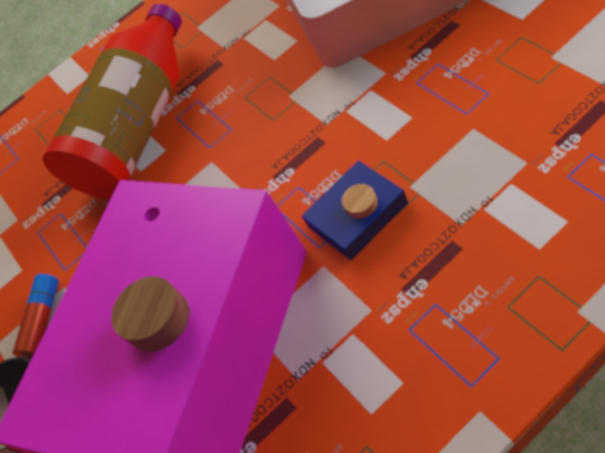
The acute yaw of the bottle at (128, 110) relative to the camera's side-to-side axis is 72 deg.
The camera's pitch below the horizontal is 51 deg.
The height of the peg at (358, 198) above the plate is 0.8 cm.
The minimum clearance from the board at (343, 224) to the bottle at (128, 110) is 16.2 cm.
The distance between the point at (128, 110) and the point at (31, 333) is 19.1 cm.
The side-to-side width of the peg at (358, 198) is 2.4 cm.
